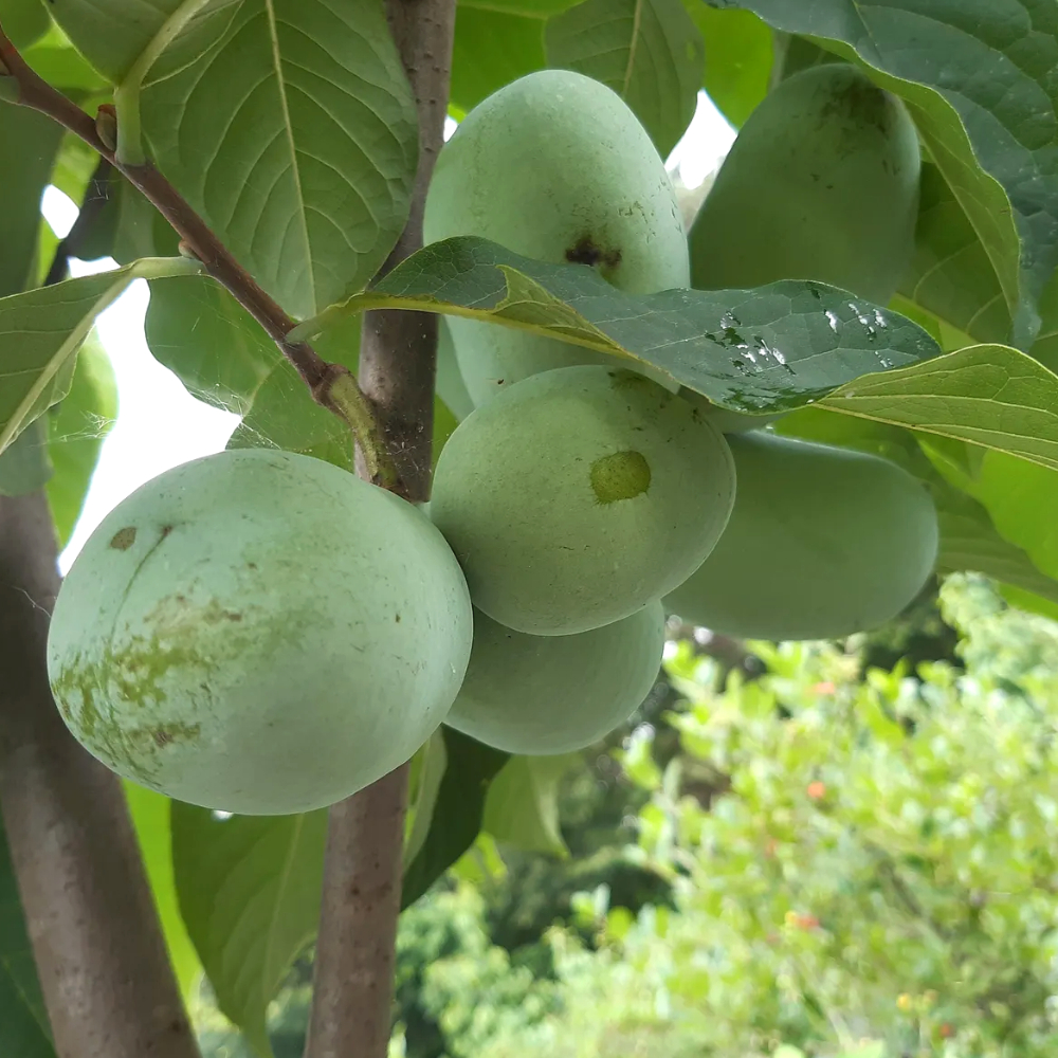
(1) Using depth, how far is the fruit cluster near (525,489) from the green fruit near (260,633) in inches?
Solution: ~2 in
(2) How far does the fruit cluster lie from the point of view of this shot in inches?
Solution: ~11 in
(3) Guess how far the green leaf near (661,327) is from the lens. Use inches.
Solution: ~10 in
